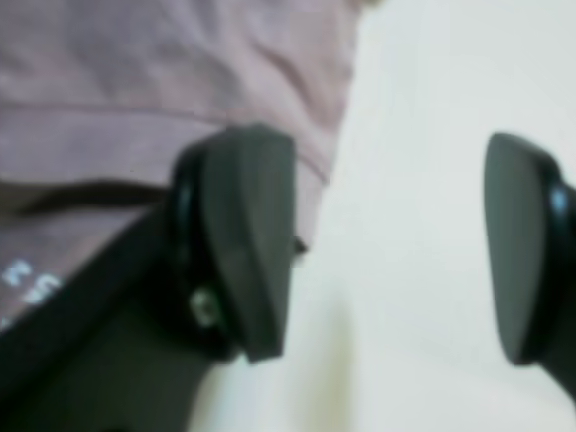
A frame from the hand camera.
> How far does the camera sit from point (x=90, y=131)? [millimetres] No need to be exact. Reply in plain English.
The camera is 143 millimetres from point (x=90, y=131).
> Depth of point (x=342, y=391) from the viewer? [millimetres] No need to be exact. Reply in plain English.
I'd say 194 millimetres.
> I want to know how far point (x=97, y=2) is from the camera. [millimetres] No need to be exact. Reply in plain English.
Depth: 160 millimetres.
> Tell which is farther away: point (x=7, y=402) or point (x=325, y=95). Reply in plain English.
That would be point (x=325, y=95).
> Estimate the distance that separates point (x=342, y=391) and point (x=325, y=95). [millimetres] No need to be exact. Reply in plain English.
I'd say 103 millimetres.
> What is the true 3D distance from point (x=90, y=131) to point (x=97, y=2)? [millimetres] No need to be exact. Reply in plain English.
About 41 millimetres, straight-line.
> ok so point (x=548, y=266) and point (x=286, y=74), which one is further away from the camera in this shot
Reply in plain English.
That's point (x=286, y=74).
